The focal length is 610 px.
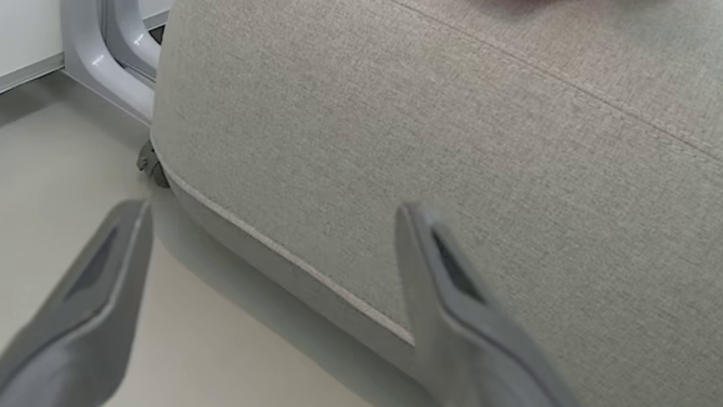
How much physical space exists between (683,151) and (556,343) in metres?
0.134

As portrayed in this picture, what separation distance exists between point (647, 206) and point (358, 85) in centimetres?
17.4

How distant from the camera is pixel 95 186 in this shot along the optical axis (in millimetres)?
626

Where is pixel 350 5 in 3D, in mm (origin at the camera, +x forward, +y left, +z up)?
(387, 6, 125)

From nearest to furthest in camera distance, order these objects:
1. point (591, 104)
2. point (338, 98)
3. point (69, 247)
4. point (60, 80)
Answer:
1. point (591, 104)
2. point (338, 98)
3. point (69, 247)
4. point (60, 80)

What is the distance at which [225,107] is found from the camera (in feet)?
1.452

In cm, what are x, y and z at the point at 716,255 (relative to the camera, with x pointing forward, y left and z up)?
(34.8, -18.2, -2.6)

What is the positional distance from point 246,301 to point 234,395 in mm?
101

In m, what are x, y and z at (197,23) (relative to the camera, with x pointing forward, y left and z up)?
(0.433, 0.119, 0.133)

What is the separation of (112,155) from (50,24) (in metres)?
0.160

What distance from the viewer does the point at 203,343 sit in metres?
0.537

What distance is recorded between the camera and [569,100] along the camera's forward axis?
0.359 meters

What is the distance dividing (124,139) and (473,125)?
1.541 ft

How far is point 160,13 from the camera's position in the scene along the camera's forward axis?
78.4cm

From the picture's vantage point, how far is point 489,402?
7.4cm

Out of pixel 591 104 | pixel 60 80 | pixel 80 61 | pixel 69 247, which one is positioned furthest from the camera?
pixel 60 80

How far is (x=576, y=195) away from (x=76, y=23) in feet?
1.812

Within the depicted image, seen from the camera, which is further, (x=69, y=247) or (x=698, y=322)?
(x=69, y=247)

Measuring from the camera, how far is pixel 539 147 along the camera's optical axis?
1.184 ft

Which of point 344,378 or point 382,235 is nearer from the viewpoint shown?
point 382,235

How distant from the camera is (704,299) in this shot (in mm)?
355

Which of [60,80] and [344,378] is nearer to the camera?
[344,378]

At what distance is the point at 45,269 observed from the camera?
53.5 cm
